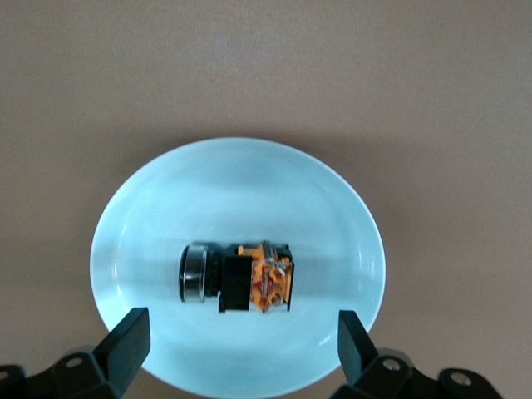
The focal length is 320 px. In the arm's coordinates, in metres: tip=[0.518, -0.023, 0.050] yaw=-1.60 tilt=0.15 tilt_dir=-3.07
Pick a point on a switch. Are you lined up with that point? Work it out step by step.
Switch: at (237, 278)
Where the gripper would land: (248, 292)
Gap right in the picture ≈ -0.006 m
Gap up in the picture ≈ 0.010 m
Picture right, in the arm's axes = (cos(yaw), sin(yaw)) = (cos(-1.60), sin(-1.60)) = (-0.029, -1.000)
Picture up, in the arm's axes = (-sin(yaw), cos(yaw)) = (1.000, -0.029)
Move = gap right * picture right + gap up * picture up = -0.006 * (-0.029, -1.000) + 0.010 * (1.000, -0.029) = (0.010, 0.006) m
Goal = tip + move = (0.518, -0.023) + (0.010, 0.006) = (0.528, -0.017) m
Distance to move = sqrt(0.010^2 + 0.006^2) = 0.012 m
Lined up (within 0.02 m)? 0.012 < 0.02, so yes
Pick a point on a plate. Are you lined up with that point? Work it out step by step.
Plate: at (242, 200)
Where the gripper would land: (248, 292)
Gap right in the picture ≈ -0.003 m
Gap up in the picture ≈ 0.048 m
Picture right, in the arm's axes = (cos(yaw), sin(yaw)) = (cos(-1.60), sin(-1.60)) = (-0.029, -1.000)
Picture up, in the arm's axes = (-sin(yaw), cos(yaw)) = (1.000, -0.029)
Move = gap right * picture right + gap up * picture up = -0.003 * (-0.029, -1.000) + 0.048 * (1.000, -0.029) = (0.048, 0.002) m
Goal = tip + move = (0.518, -0.023) + (0.048, 0.002) = (0.566, -0.021) m
Distance to move = sqrt(0.048^2 + 0.002^2) = 0.048 m
Lined up (within 0.02 m)? 0.048 >= 0.02, so no
